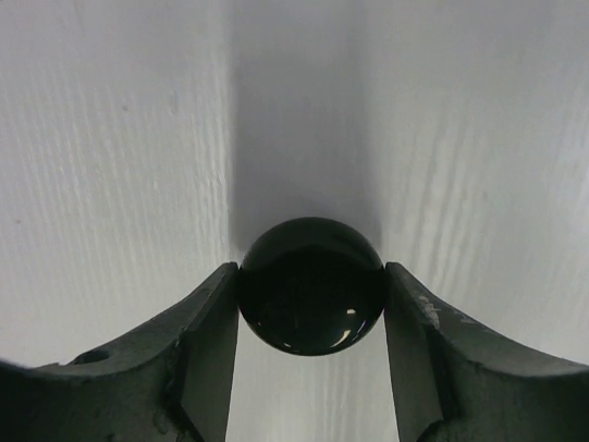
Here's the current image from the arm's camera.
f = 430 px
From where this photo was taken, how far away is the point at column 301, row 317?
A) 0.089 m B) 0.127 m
B

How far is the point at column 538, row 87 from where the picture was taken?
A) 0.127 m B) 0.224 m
A

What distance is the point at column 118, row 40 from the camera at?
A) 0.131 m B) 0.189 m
A

